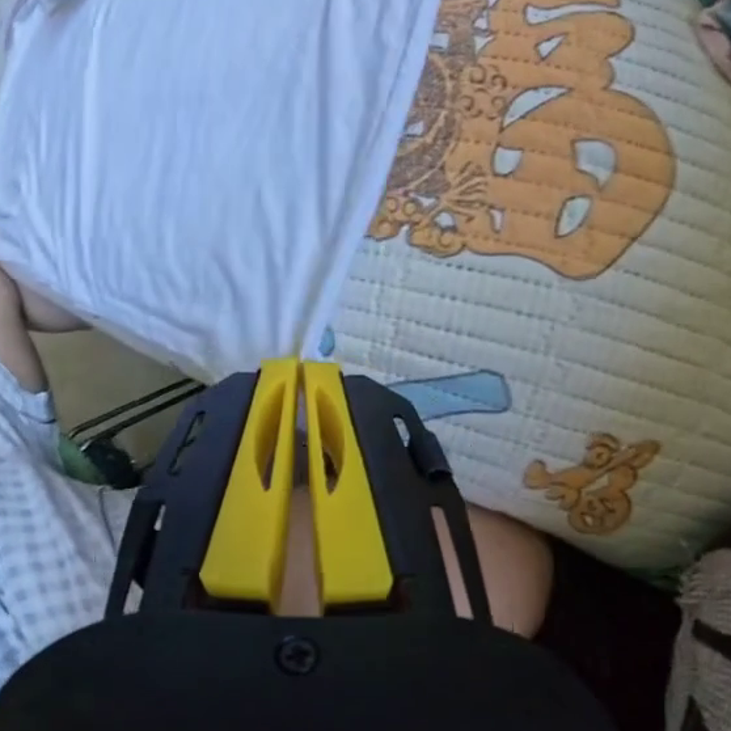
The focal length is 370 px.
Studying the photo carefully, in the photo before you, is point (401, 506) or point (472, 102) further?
point (472, 102)

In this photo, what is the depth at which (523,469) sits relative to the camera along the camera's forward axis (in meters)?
0.143

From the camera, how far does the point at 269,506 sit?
70mm

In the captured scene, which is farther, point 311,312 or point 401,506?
point 311,312

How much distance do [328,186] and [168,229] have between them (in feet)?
0.322

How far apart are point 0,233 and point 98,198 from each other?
0.258m

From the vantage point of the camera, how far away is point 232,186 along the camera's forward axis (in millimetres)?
157

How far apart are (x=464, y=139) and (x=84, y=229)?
252 mm

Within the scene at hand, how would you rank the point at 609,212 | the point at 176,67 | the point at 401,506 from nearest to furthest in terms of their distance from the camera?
1. the point at 401,506
2. the point at 609,212
3. the point at 176,67

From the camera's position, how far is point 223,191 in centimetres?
15.9

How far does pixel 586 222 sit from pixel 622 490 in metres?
0.104

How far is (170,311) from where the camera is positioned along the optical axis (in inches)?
7.51

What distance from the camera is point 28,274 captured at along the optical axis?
26.0 centimetres

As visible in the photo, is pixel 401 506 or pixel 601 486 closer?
pixel 401 506

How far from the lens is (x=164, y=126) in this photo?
0.159m

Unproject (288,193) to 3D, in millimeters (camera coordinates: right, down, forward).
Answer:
(-32, -76, 150)

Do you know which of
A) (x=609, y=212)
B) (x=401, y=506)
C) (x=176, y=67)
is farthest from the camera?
(x=176, y=67)

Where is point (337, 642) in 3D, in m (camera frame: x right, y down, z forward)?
(-0.003, 0.040, 0.045)

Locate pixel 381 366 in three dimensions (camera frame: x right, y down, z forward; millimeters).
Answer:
(7, 0, 154)

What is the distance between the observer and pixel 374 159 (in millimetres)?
134

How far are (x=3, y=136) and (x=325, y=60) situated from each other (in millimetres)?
442

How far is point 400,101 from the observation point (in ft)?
0.409

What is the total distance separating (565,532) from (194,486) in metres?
0.159
